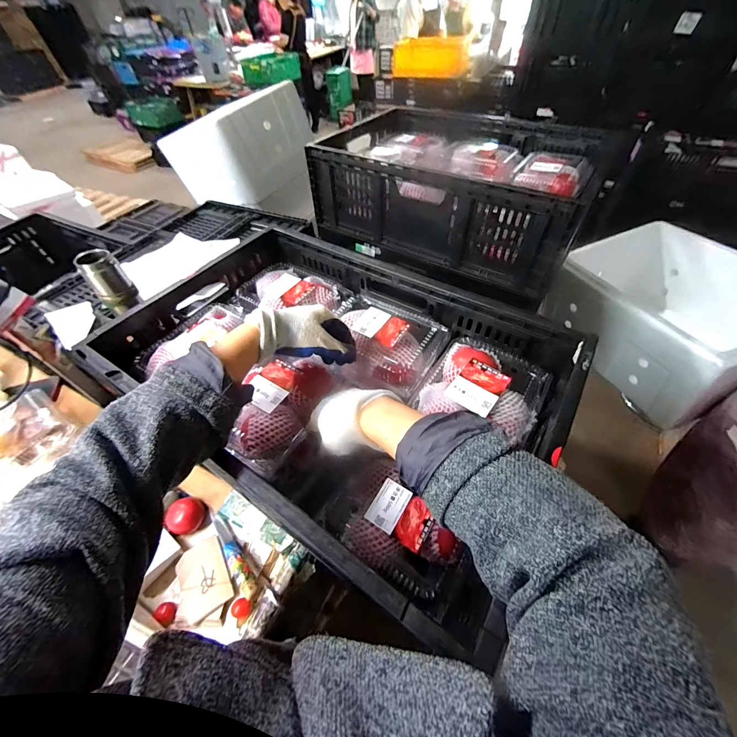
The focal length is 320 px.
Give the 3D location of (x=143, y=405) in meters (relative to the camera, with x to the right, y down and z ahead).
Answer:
(-0.206, 0.034, 0.290)

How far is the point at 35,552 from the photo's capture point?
19.9 centimetres

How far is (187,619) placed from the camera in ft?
1.594

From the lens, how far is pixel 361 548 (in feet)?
1.308

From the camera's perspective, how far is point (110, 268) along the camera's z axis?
0.551m

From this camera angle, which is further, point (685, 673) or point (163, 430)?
point (163, 430)

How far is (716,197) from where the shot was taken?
1257 mm

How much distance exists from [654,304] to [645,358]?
37.6 centimetres

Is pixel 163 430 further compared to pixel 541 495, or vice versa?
pixel 163 430

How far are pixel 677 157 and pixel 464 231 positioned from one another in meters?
1.244

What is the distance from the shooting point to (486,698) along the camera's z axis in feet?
0.554

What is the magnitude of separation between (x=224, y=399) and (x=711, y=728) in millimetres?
366

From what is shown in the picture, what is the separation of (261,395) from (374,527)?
0.230 metres

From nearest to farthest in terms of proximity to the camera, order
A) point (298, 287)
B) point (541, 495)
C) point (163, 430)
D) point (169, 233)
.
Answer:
point (541, 495) → point (163, 430) → point (298, 287) → point (169, 233)

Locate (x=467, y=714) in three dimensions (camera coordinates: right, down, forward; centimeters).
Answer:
(5.2, 18.0, 16.5)

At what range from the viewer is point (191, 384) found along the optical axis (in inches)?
12.14

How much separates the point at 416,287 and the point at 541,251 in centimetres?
25.7

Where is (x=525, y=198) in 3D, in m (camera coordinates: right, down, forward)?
(0.264, -0.285, 0.534)

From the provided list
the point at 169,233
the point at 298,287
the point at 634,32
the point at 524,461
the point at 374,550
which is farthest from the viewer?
the point at 634,32

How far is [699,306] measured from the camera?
36.44 inches

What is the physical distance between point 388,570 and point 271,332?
311mm

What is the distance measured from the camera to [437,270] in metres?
0.740

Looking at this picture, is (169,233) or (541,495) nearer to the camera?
(541,495)
